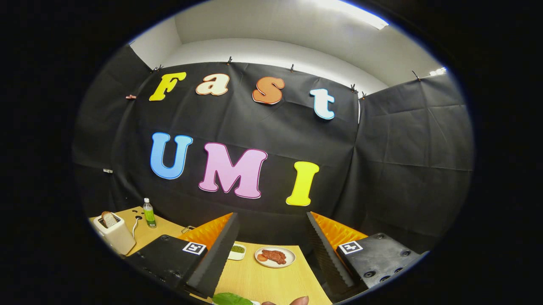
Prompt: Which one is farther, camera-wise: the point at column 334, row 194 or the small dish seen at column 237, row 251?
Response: the point at column 334, row 194

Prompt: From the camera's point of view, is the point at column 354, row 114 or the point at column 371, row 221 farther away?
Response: the point at column 354, row 114

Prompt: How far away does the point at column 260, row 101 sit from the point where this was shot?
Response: 79.1 centimeters

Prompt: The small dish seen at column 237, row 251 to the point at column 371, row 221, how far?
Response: 75.2 centimeters

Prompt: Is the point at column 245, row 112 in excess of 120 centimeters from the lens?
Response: nope

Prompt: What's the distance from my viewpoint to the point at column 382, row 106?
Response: 68.1 centimeters

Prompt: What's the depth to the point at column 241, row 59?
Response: 83.1 centimeters

